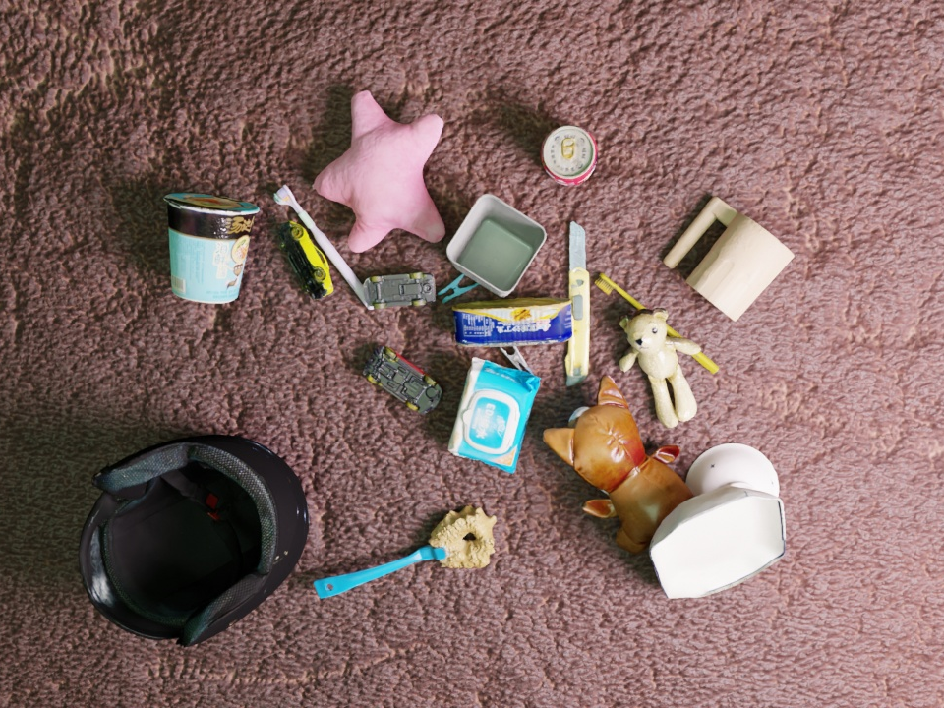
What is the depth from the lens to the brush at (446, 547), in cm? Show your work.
Edge pixels: (313, 583), (494, 548)
Actual size across the view ~ 24.0 cm
Size in pixels = sqrt((494 - 313)**2 + (583 - 548)**2) = 184 px
Focal length ~ 900 px
Depth = focal length * actual size / size in pixels = 900 * 24.0 / 184 = 117.4 cm
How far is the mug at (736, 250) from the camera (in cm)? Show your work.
Edge pixels: (689, 224), (767, 287)
Actual size across the view ~ 12.0 cm
Size in pixels = sqrt((767 - 689)**2 + (287 - 224)**2) = 100 px
Depth = focal length * actual size / size in pixels = 900 * 12.0 / 100 = 108.0 cm
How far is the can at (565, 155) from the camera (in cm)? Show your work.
Edge pixels: (570, 125), (570, 185)
Actual size across the view ~ 7.2 cm
Size in pixels = 185 - 125 = 60 px
Depth = focal length * actual size / size in pixels = 900 * 7.2 / 60 = 108.0 cm
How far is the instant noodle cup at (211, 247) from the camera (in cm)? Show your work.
Edge pixels: (211, 194), (211, 303)
Actual size across the view ~ 13.5 cm
Size in pixels = 303 - 194 = 109 px
Depth = focal length * actual size / size in pixels = 900 * 13.5 / 109 = 111.5 cm
